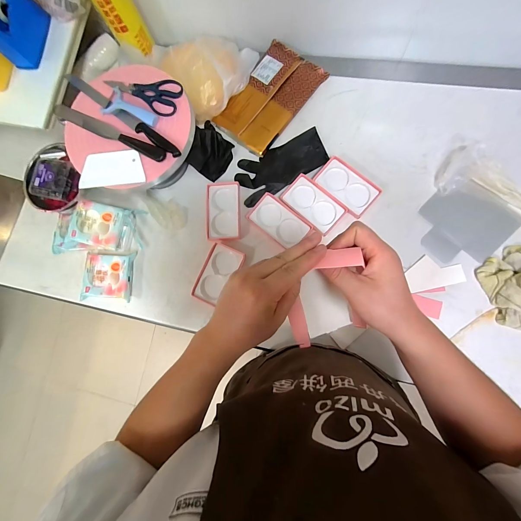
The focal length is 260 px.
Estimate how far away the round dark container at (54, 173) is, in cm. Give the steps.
Edge pixels: (57, 143), (57, 212)
Real size ≈ 18.3 cm
Size in pixels = 212 - 143 = 69 px
Depth = focal length · real size / size in pixels = 260 · 18.3 / 69 = 69.0 cm
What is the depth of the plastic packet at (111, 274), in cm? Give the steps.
Edge pixels: (82, 278), (133, 278)
Real size ≈ 12.8 cm
Size in pixels = 133 - 82 = 51 px
Depth = focal length · real size / size in pixels = 260 · 12.8 / 51 = 65.3 cm
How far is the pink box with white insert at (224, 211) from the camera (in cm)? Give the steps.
Edge pixels: (222, 183), (222, 240)
Real size ≈ 14.5 cm
Size in pixels = 240 - 183 = 57 px
Depth = focal length · real size / size in pixels = 260 · 14.5 / 57 = 66.1 cm
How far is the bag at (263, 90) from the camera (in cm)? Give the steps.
Edge pixels: (302, 57), (236, 142)
Real size ≈ 27.8 cm
Size in pixels = √((302 - 236)² + (142 - 57)²) = 108 px
Depth = focal length · real size / size in pixels = 260 · 27.8 / 108 = 66.9 cm
